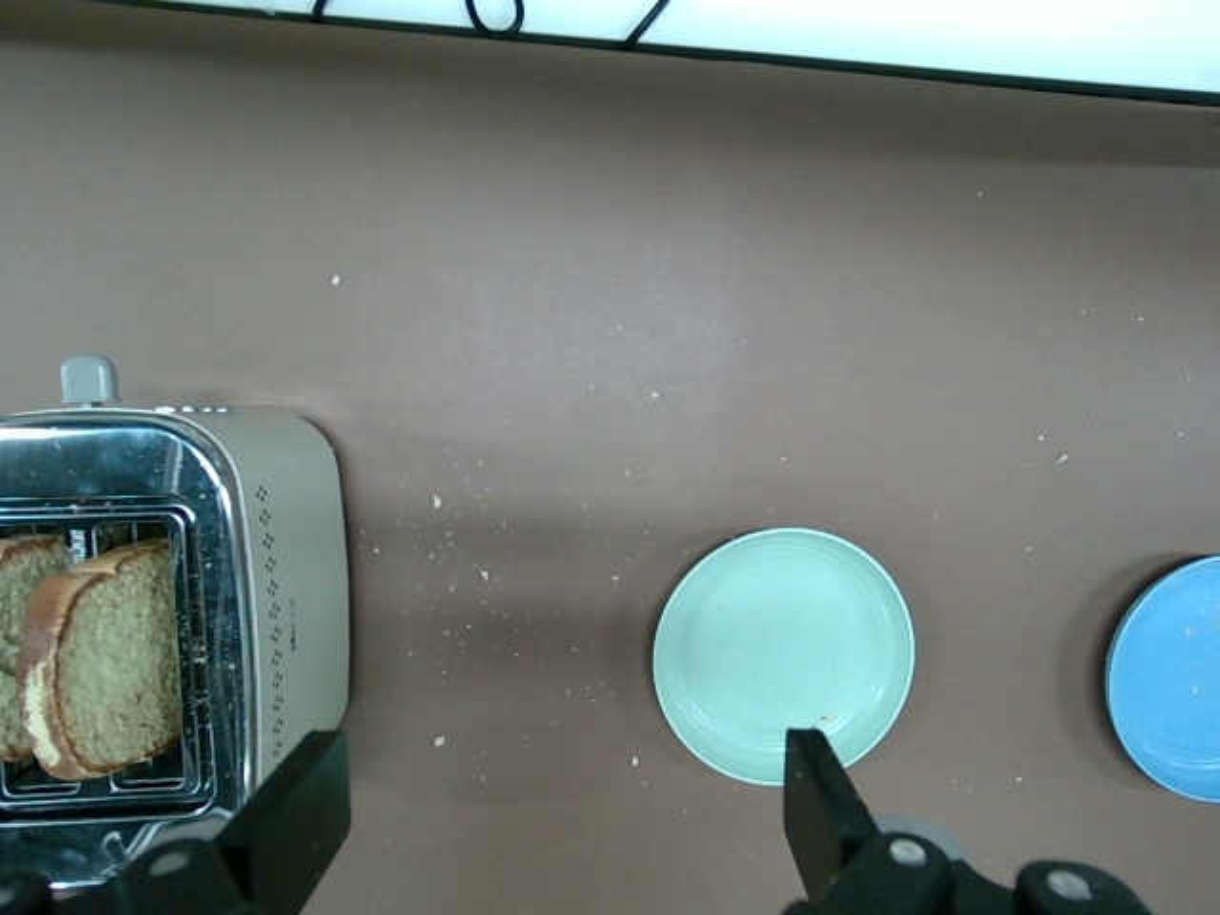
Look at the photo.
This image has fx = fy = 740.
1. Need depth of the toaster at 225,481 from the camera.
14.6 in.
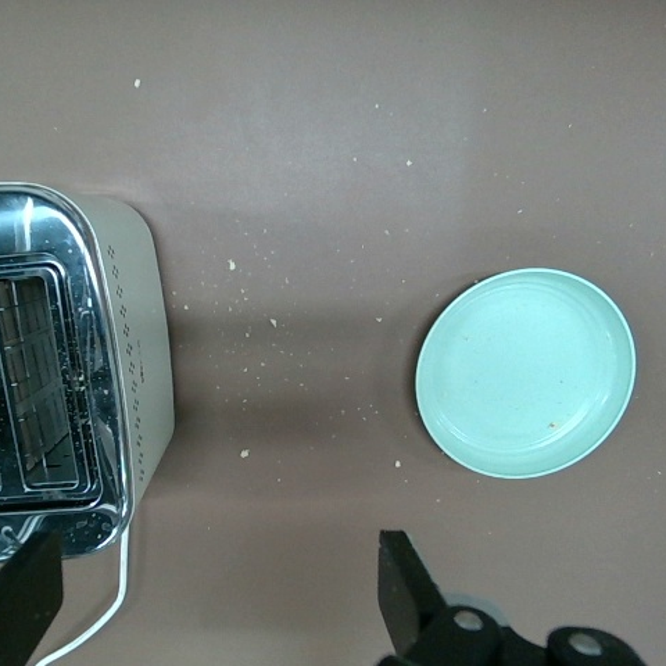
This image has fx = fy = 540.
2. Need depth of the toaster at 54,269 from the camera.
12.6 in.
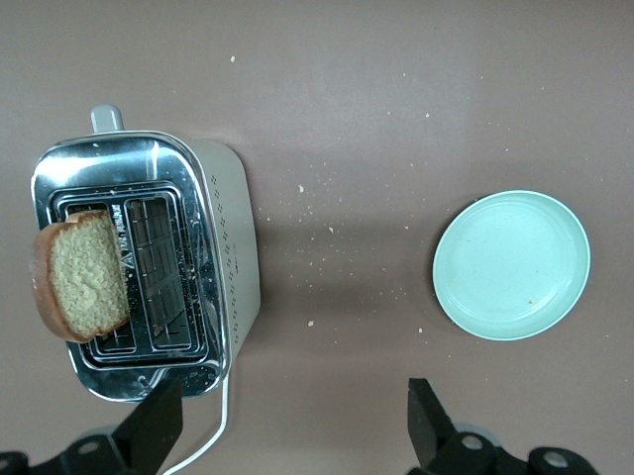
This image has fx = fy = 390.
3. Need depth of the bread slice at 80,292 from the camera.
12.2 in.
